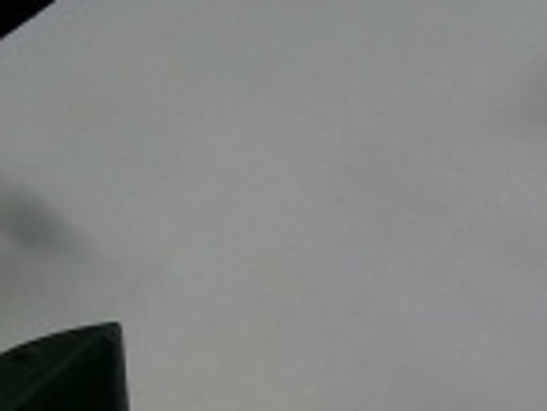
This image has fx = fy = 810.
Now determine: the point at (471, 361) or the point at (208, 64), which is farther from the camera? The point at (208, 64).
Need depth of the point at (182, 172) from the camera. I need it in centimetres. Roughly 40.9 cm.
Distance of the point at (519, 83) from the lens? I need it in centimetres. Roughly 34.3 cm.
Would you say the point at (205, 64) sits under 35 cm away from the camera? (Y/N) N.
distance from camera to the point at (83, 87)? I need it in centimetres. Roughly 51.3 cm.
